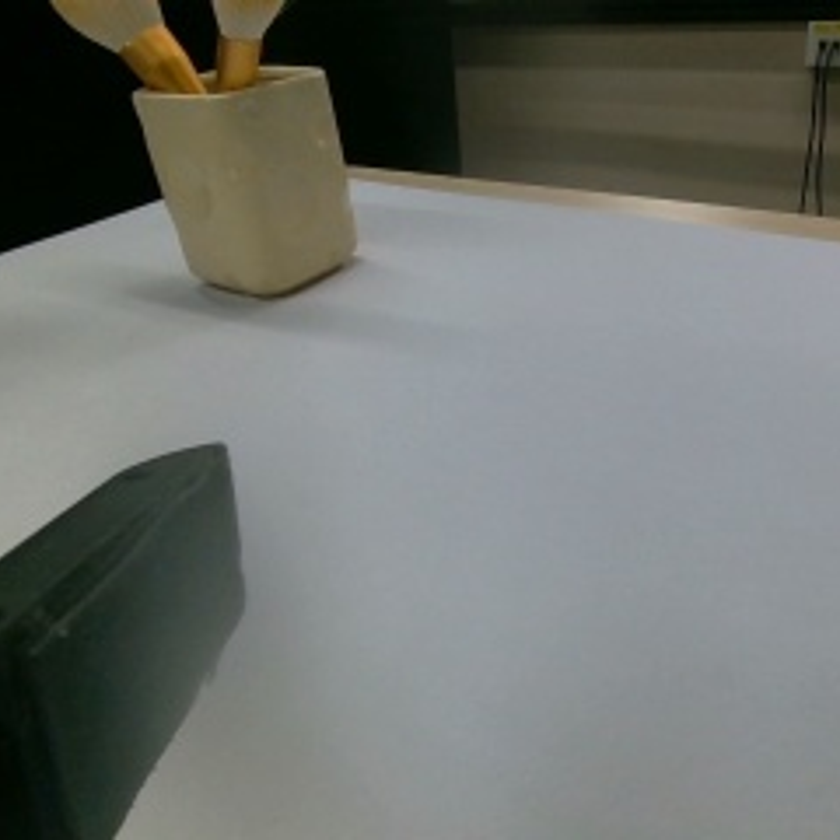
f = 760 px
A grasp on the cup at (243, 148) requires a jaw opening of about 9.9 cm.
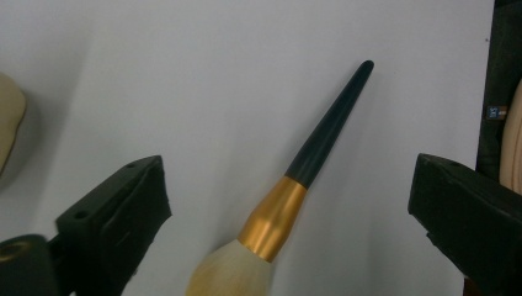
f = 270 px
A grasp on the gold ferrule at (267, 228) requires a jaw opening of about 2.3 cm.
